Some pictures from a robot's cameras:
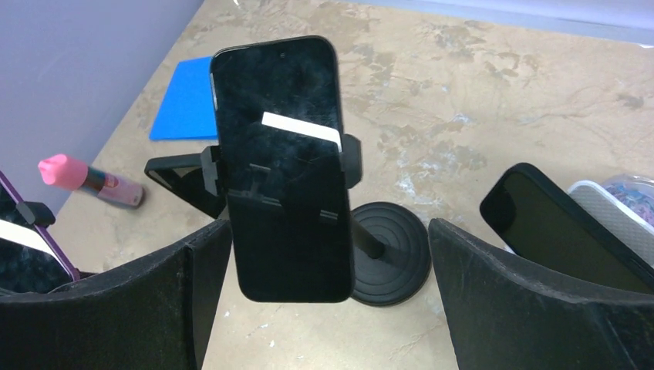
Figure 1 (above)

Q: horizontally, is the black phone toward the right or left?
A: Right
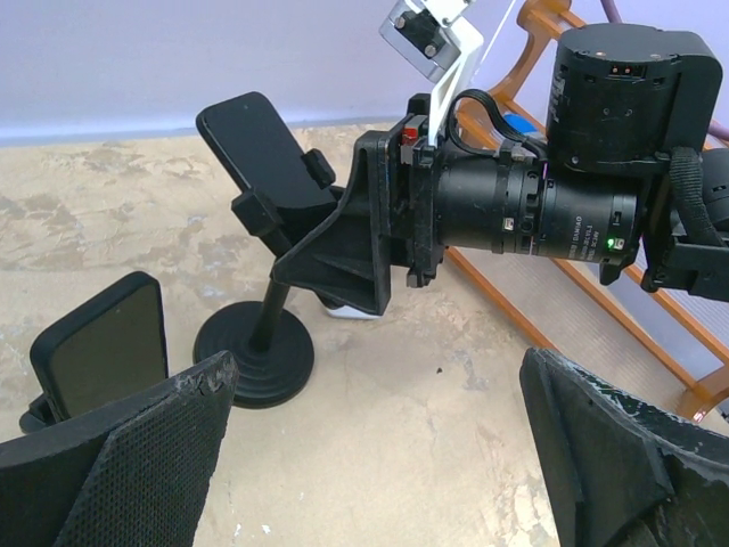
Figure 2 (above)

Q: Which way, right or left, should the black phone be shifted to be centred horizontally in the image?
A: Right
